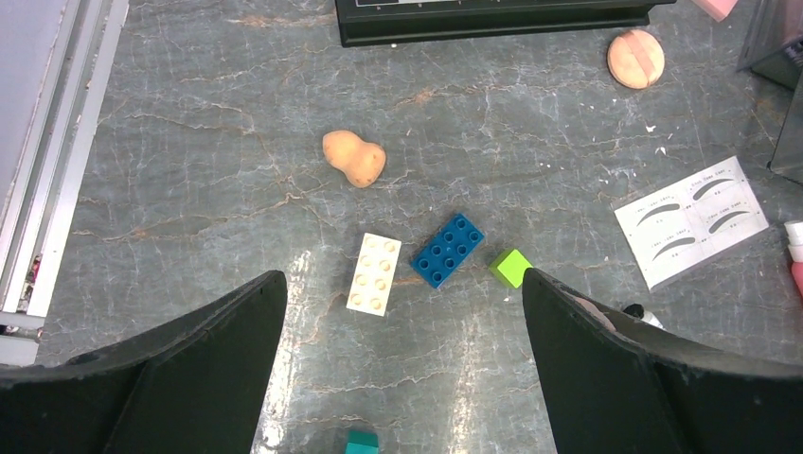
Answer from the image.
Exceeds 0.07 m in width: the blue brick near 458,236? (yes/no) no
How long is the blue brick near 458,236, as best you can tell? Tell me briefly. 0.063 m end to end.
